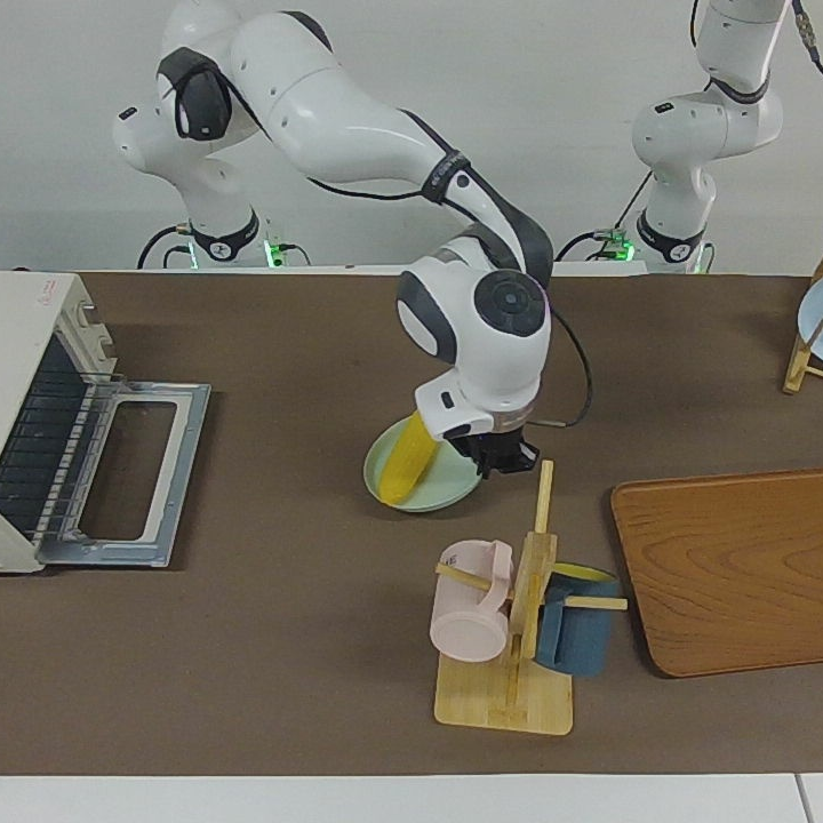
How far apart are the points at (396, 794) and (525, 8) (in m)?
1.47
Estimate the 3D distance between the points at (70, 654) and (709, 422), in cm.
92.7
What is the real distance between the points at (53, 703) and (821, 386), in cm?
115.6
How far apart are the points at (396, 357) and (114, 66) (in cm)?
101.7
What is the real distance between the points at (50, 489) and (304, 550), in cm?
34.9
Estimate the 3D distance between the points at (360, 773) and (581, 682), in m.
0.27
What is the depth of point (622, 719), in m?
0.82
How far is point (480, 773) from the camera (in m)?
0.78
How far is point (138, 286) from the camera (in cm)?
121.4
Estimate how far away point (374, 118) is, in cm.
73.7
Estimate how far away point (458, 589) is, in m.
0.70
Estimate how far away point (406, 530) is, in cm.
95.7
